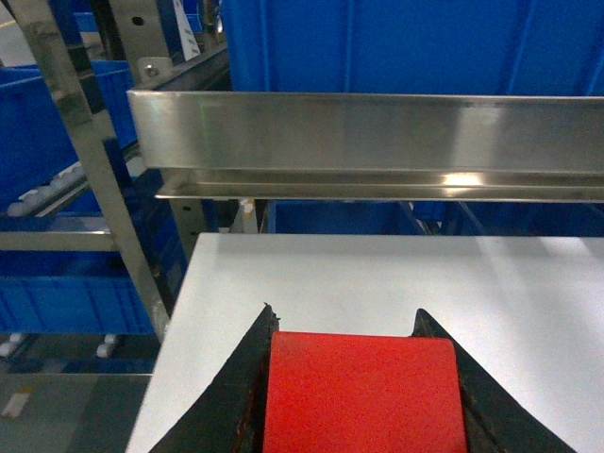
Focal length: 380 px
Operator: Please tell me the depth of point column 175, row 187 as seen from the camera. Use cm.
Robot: 39.7 centimetres.
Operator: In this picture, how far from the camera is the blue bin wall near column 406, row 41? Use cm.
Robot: 30.6 centimetres.
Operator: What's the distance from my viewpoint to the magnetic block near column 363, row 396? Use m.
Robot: 0.067 metres.
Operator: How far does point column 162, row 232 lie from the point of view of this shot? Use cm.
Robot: 66.2 centimetres.
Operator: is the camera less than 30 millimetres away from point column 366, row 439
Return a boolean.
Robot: False
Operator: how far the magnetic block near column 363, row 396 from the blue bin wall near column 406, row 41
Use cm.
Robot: 30.9 centimetres.
